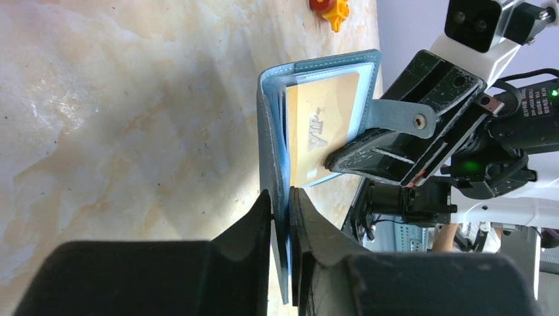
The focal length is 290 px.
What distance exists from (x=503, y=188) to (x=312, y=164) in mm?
260

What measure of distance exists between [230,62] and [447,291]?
0.205 meters

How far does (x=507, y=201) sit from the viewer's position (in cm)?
42.2

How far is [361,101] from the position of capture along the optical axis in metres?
0.188

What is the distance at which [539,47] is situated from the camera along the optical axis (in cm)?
56.3

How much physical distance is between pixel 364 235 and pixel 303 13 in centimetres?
40.4

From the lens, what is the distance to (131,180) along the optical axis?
5.77 inches

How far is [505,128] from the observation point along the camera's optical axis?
25.7 centimetres

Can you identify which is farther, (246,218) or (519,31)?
(519,31)

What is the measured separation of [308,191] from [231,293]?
0.292m

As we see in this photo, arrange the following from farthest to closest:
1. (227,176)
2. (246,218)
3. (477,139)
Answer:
(477,139) > (227,176) > (246,218)

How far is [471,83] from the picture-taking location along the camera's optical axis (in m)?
0.201

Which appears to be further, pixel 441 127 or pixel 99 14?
pixel 441 127

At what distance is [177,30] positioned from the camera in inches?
6.58

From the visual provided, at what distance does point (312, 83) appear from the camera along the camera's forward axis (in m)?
0.155

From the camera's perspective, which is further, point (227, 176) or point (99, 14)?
point (227, 176)

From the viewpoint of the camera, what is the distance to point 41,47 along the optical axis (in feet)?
0.365

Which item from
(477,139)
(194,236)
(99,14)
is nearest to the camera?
(99,14)

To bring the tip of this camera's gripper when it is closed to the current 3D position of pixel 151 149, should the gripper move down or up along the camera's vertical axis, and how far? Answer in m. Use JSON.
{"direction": "up", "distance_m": 0.024}

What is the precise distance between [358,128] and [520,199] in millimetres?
371

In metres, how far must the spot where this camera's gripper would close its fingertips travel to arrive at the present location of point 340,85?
0.073

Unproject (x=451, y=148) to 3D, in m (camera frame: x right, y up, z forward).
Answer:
(0.135, 0.008, 0.229)

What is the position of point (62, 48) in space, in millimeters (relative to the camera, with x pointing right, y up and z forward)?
(-93, 46, 118)

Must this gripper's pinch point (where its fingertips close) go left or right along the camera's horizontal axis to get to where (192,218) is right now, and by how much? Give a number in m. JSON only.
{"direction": "left", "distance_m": 0.059}

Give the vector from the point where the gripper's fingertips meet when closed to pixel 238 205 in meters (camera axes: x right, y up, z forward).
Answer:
(-0.036, -0.018, 0.076)

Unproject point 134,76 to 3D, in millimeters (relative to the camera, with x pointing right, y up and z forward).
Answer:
(-77, 42, 145)

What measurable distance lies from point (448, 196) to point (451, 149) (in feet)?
0.926
